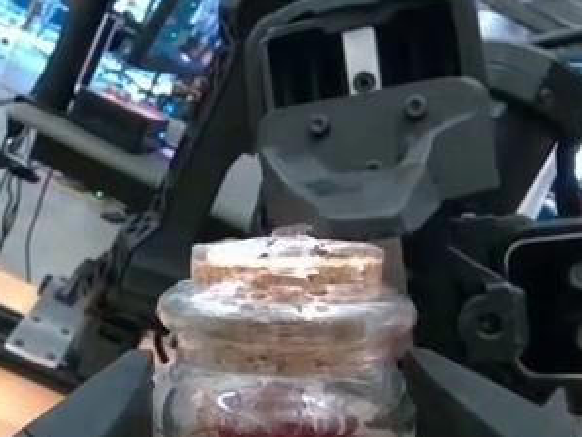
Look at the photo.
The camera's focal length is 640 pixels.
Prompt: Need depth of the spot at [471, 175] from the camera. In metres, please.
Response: About 0.158m

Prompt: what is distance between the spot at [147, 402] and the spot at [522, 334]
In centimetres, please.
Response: About 12.9cm

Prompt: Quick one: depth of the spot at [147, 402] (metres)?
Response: About 0.088m

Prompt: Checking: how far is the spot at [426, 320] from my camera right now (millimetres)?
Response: About 183mm

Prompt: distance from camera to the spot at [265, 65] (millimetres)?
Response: About 181mm

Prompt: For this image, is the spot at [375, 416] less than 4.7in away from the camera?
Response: Yes

